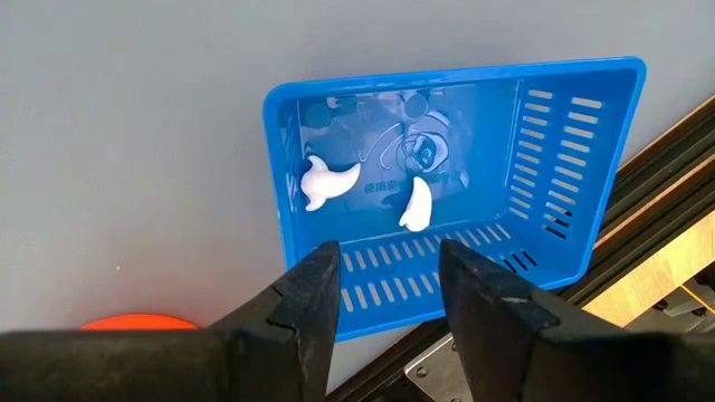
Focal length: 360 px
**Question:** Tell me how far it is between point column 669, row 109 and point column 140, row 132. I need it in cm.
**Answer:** 30.7 cm

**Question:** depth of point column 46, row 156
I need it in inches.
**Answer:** 5.9 in

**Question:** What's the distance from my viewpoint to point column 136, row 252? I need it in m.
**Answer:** 0.179 m

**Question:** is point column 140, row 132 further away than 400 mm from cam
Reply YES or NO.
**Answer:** NO

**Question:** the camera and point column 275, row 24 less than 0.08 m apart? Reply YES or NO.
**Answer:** NO

